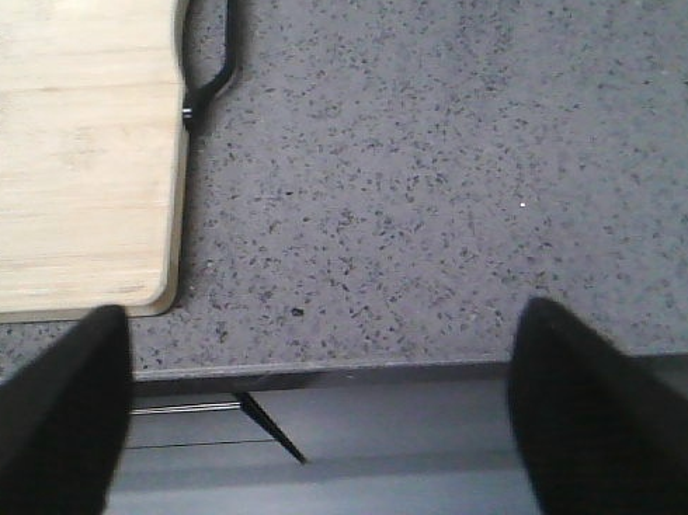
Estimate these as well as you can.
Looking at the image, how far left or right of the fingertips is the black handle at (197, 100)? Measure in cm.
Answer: 5.8 centimeters to the left
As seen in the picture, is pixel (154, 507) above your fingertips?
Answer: no
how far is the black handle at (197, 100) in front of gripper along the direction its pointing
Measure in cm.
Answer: ~20.1 centimeters
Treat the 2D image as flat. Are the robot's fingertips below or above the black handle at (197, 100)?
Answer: below
